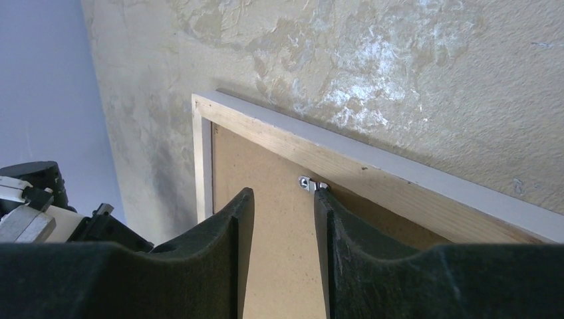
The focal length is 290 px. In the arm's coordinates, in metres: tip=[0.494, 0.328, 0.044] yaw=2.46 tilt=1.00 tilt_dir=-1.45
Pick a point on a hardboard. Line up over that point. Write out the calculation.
Hardboard: at (279, 266)
Where the gripper would land: (304, 187)
Gap right in the image ≈ -0.027 m
Gap up in the image ≈ -0.067 m
Image right, in the arm's axes = (cos(yaw), sin(yaw)) = (cos(2.46), sin(2.46)) = (-0.777, 0.630)
Image up, in the arm's axes = (-sin(yaw), cos(yaw)) = (-0.630, -0.777)
Move = gap right × image right + gap up × image up = -0.027 × (-0.777, 0.630) + (-0.067) × (-0.630, -0.777) = (0.063, 0.035) m
Goal = tip + move = (0.494, 0.328) + (0.063, 0.035) = (0.557, 0.363) m
Distance to move = √(0.063² + 0.035²) = 0.072 m
Already lined up (within 0.02 m)? 0.072 ≥ 0.02, so no
